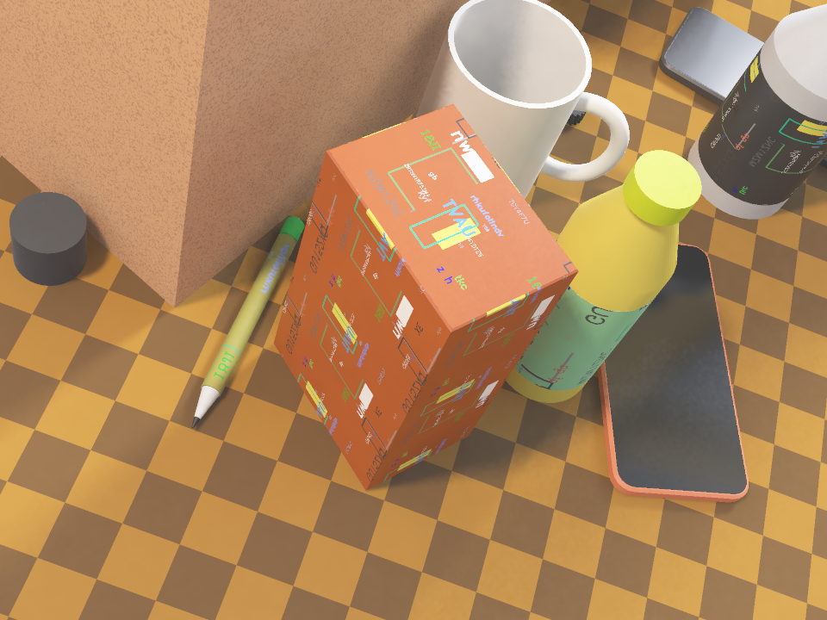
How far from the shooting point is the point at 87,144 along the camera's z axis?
53.3cm

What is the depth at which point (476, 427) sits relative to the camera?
59.0 cm

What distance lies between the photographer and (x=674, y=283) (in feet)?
2.153

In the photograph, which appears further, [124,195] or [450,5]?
[450,5]

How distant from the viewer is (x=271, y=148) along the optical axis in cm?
54.3

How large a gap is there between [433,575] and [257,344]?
14.5 cm

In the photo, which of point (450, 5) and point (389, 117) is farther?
point (389, 117)

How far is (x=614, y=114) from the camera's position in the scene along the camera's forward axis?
60.8cm

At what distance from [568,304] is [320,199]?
132 millimetres

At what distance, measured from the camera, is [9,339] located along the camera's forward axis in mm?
555

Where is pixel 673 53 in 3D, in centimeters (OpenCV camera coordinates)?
(16.8, -16.6, 75.1)

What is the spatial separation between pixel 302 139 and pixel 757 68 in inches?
10.23

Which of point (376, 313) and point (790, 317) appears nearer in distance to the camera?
point (376, 313)

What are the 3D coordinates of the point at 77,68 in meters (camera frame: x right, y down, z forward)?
(-0.143, -0.103, 0.494)

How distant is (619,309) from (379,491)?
0.477ft

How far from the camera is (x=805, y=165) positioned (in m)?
0.662

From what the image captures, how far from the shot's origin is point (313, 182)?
2.047 feet
